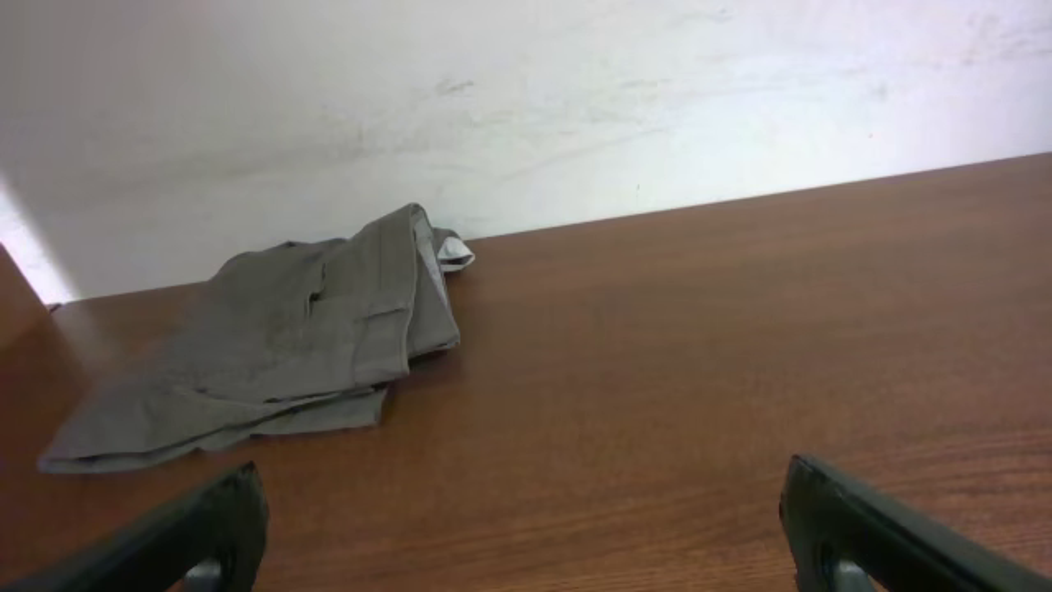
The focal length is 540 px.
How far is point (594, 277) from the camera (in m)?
0.51
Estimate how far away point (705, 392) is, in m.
0.35
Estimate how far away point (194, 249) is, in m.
0.62
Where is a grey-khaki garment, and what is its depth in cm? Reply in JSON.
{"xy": [316, 314], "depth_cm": 43.8}
